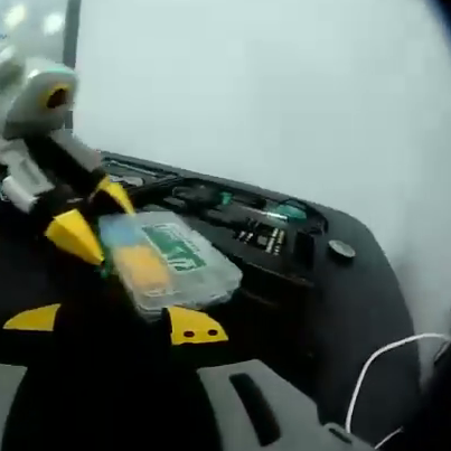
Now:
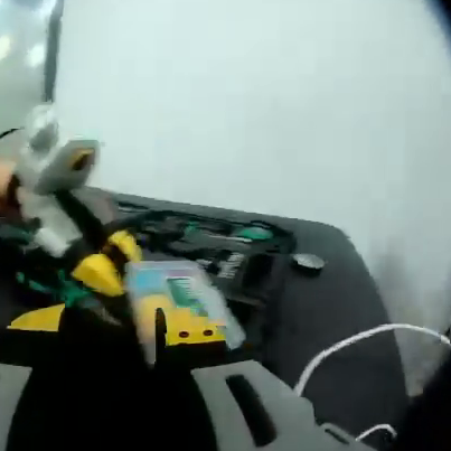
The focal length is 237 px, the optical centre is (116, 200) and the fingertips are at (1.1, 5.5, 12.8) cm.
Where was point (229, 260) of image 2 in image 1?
[271, 235]
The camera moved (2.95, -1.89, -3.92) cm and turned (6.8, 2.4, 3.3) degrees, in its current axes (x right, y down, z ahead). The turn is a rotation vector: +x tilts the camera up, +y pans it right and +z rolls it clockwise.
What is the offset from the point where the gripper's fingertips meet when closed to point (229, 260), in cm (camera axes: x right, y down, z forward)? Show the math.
Same point in image 1: (271, 235)
Lens distortion: too large to triangulate
Depth by eye: about 28.0 cm
Right of the camera: about 15.0 cm
Down from the camera: about 7.9 cm
Offset = (right, down, depth) - fingertips = (15.0, 7.9, 28.0) - (1.1, 5.5, 12.8) = (13.9, 2.4, 15.2) cm
Is that point where the fingertips would close? no
